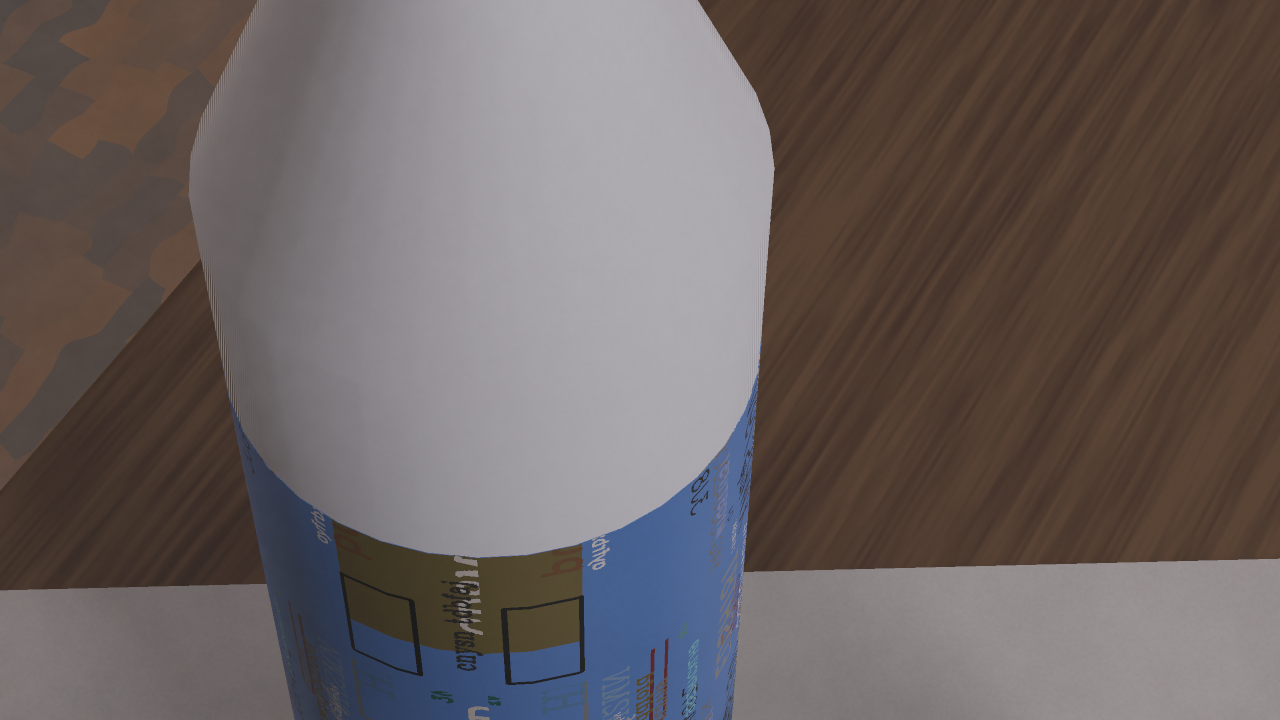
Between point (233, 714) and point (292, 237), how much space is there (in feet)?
0.680

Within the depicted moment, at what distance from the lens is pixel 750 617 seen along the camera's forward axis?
1.685ft

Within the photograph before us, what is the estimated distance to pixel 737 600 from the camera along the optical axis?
0.409m

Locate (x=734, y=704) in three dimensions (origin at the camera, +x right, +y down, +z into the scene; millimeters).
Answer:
(18, 66, 502)

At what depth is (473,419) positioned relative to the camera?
12.58 inches

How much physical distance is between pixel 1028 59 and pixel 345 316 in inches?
12.67

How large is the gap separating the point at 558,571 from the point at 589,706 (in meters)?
0.040

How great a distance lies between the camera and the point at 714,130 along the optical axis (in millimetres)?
320

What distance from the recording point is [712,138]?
32.0 cm

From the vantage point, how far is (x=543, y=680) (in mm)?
374

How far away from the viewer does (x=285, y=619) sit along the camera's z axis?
39.4 cm

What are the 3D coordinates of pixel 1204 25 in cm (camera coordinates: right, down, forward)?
(13.2, -7.8, 61.0)

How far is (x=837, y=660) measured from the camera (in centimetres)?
50.8

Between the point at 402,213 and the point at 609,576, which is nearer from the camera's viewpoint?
the point at 402,213

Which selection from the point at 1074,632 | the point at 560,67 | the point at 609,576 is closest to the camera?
the point at 560,67

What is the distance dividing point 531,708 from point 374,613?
30 mm

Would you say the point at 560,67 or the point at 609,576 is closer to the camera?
the point at 560,67

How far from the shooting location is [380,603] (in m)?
0.361

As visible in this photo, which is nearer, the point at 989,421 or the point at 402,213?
the point at 402,213

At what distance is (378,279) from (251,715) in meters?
0.210

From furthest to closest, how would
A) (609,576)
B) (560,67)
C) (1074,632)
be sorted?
1. (1074,632)
2. (609,576)
3. (560,67)

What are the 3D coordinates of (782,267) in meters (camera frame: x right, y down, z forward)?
(0.031, -0.020, 0.566)

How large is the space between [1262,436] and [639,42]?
10.82 inches
